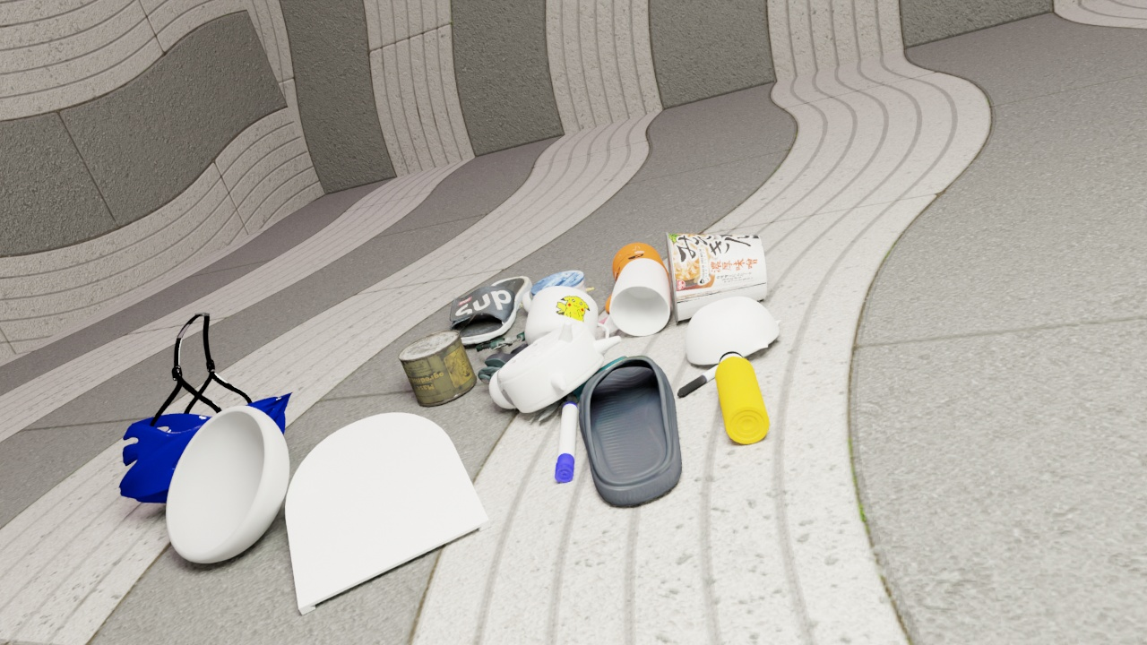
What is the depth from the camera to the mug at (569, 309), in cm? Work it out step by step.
Opposite edges: (524, 330), (603, 330)
Actual span across the view: about 10.6 cm
Span in the image = 603 - 524 = 79 px
Focal length: about 820 px
Distance = focal length * actual span / span in the image = 820 * 10.6 / 79 = 110.0 cm
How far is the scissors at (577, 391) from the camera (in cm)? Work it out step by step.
Opposite edges: (535, 421), (627, 356)
Actual span across the view: about 13.9 cm
Span in the image = sqrt((627 - 535)^2 + (421 - 356)^2) = 113 px
Distance = focal length * actual span / span in the image = 820 * 13.9 / 113 = 100.9 cm
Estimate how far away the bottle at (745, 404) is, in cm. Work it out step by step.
Opposite edges: (726, 354), (753, 443)
Actual span across the view: about 9.7 cm
Span in the image = sqrt((753 - 726)^2 + (443 - 354)^2) = 93 px
Distance = focal length * actual span / span in the image = 820 * 9.7 / 93 = 85.5 cm
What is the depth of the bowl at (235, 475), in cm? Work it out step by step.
Opposite edges: (227, 408), (227, 560)
Actual span across the view: about 17.3 cm
Span in the image = 560 - 408 = 152 px
Distance = focal length * actual span / span in the image = 820 * 17.3 / 152 = 93.3 cm
